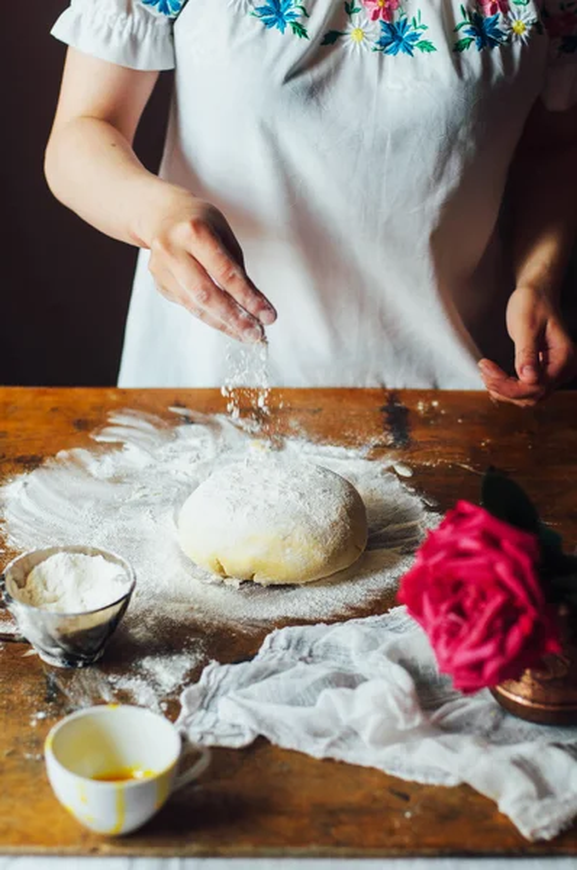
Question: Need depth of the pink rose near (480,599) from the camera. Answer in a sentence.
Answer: Relative to the camera, the pink rose near (480,599) sits at a depth of 989 mm.

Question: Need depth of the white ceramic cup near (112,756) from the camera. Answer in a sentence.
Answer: Relative to the camera, the white ceramic cup near (112,756) sits at a depth of 1027 mm.

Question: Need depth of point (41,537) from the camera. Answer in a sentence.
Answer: Relative to the camera, point (41,537) sits at a depth of 1304 mm.

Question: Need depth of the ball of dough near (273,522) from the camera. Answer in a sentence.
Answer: Relative to the camera, the ball of dough near (273,522) sits at a depth of 1266 mm.

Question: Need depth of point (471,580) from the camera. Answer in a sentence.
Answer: Relative to the camera, point (471,580) sits at a depth of 989 mm.

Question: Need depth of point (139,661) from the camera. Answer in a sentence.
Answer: Relative to the camera, point (139,661) sits at a depth of 1155 mm.

